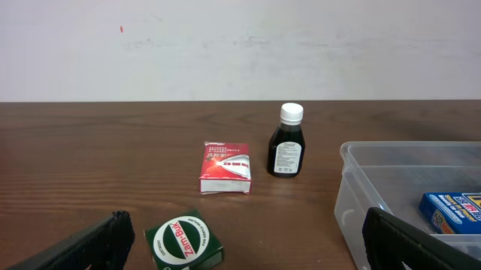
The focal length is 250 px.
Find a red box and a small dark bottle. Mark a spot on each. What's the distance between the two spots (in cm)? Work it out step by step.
Red box: pixel (226, 165), depth ≈ 34.1 cm
Small dark bottle: pixel (286, 142), depth ≈ 34.0 cm
Difference in the image plane ≈ 8.9 cm
Depth difference = 34.1 - 34.0 = 0.1 cm
Straight-line distance = √(difference in the image plane² + depth difference²) = √(8.9² + 0.1²) = 8.9 cm
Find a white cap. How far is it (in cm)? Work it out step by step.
Pixel: (291, 109)
Edge pixels: (280, 114), (302, 114)
Size in pixels = 302 - 280 = 22 px
Actual size ≈ 2.9 cm
Depth = focal length · actual size / size in pixels = 250 · 2.9 / 22 = 33.0 cm
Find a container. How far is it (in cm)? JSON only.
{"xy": [393, 169], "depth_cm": 28.7}
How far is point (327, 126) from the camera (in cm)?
51.9
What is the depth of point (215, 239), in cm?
24.7
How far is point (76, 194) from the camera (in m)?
0.327
